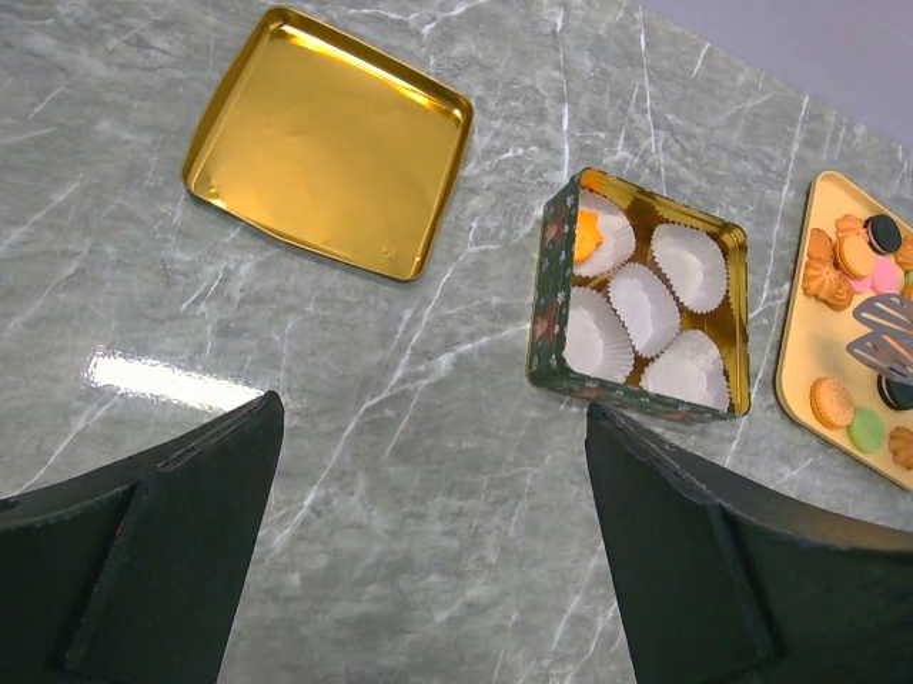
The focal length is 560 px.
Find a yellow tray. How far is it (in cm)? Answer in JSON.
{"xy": [331, 146], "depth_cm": 41.7}
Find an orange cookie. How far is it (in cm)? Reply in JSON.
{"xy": [832, 399], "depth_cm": 52.2}
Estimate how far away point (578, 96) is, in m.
0.522
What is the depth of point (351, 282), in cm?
39.7
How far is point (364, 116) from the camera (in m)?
0.433
